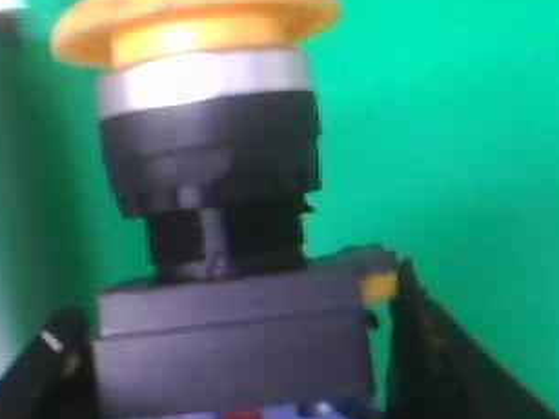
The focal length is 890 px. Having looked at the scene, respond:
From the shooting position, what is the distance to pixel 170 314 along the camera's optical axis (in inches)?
3.52

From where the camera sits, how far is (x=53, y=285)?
20.8cm

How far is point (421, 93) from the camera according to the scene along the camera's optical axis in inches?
10.68

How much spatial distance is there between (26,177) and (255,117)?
12.6 centimetres

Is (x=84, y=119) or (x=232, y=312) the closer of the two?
(x=232, y=312)

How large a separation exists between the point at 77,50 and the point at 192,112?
1.8cm

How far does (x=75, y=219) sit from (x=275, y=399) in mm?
150

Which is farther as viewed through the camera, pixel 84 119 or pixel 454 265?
pixel 454 265

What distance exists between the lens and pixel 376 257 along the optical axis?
0.325 feet

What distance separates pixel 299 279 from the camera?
0.091 metres

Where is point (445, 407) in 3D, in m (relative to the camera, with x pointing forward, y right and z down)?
(0.090, 0.016, 0.019)

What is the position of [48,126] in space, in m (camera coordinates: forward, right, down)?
(0.224, -0.059, -0.021)

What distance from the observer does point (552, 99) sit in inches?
10.59

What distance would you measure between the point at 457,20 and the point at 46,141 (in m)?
0.131

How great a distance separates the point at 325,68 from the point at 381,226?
51mm

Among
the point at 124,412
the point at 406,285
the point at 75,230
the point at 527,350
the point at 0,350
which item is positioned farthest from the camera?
the point at 527,350

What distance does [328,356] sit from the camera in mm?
89

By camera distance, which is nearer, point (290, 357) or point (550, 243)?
point (290, 357)

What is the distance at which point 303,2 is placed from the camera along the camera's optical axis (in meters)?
0.101

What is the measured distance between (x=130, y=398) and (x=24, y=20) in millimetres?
159

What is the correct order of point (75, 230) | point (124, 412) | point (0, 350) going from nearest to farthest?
point (124, 412), point (0, 350), point (75, 230)

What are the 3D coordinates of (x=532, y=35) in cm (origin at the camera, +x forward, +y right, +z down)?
(27.3, 7.6, -5.3)

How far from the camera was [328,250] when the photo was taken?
0.870 feet
